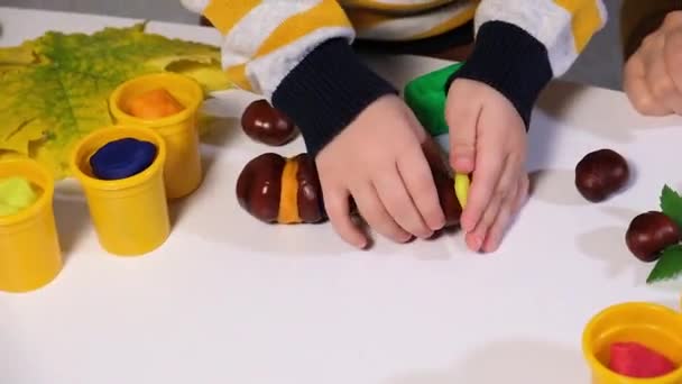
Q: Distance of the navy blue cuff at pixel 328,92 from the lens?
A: Close to 77cm.
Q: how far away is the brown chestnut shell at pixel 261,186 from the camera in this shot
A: The brown chestnut shell at pixel 261,186 sits about 75cm away.
